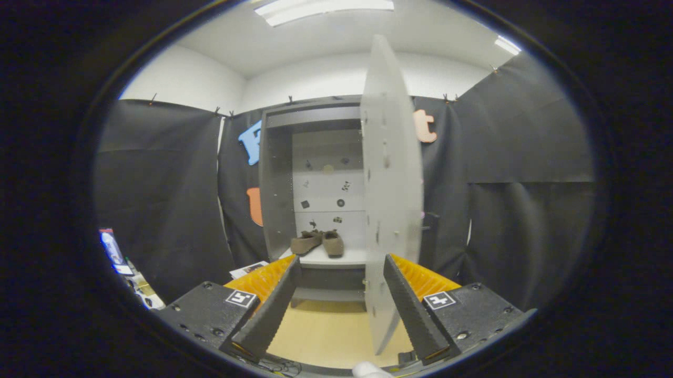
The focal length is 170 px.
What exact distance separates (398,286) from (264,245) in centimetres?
113.3

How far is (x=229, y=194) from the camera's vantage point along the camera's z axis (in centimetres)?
102.2

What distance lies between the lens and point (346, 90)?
109.2 cm

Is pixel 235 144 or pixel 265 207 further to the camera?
pixel 235 144

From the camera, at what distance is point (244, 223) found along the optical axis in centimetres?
102.9

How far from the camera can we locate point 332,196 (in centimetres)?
80.2

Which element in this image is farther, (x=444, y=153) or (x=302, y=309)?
(x=444, y=153)

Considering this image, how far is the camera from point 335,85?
1106mm

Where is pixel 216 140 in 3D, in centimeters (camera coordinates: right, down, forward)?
(-99.2, -46.0, 100.6)

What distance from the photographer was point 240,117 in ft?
3.51

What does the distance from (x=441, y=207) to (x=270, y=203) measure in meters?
0.93

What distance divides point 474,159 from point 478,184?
0.19m

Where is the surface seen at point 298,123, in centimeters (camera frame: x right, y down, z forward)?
(-17.4, -31.7, 62.8)

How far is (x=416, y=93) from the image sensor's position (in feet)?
3.15

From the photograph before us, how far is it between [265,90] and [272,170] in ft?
3.89

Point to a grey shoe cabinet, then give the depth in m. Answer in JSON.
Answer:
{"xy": [276, 189], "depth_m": 0.672}

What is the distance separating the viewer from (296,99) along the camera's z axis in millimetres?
1132

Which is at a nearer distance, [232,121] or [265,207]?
[265,207]
